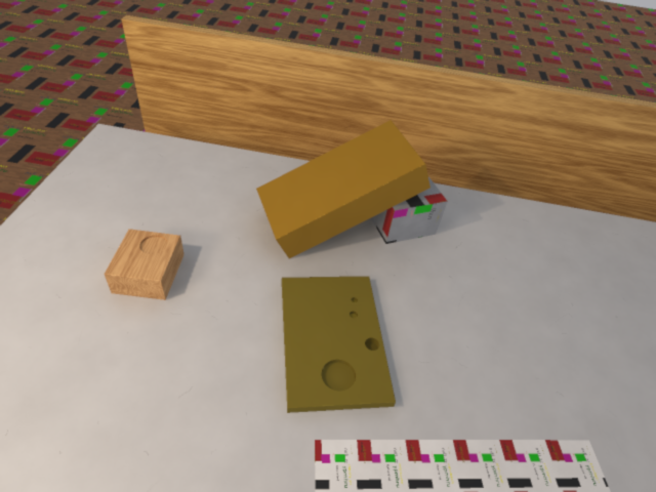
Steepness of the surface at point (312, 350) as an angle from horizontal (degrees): 0
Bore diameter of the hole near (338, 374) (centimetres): 3.8
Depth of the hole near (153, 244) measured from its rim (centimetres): 0.4
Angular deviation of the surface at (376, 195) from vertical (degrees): 1
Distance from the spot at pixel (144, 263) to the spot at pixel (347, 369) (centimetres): 27.5
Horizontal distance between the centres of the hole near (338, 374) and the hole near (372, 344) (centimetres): 5.8
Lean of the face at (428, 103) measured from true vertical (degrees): 0
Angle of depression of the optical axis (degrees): 46
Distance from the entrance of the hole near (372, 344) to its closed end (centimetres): 0.9
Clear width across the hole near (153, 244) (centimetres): 3.4
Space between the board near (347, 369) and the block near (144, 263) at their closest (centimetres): 13.6
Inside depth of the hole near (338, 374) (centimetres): 0.6
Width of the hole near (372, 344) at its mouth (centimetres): 1.7
